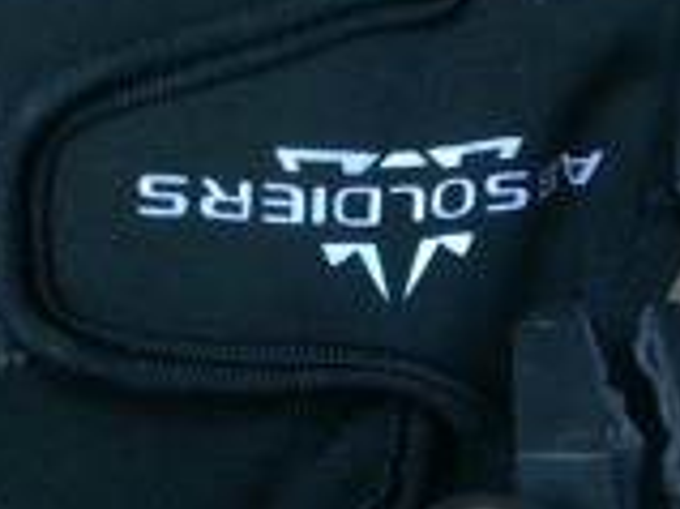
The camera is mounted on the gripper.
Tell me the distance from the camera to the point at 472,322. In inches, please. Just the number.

3.2

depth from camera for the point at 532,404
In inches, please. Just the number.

2.9

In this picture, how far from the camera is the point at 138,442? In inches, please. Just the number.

3.2

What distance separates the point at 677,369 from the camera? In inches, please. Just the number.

3.0

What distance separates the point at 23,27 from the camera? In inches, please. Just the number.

3.3

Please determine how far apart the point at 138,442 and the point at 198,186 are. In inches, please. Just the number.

0.9

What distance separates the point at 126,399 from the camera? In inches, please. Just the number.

3.2

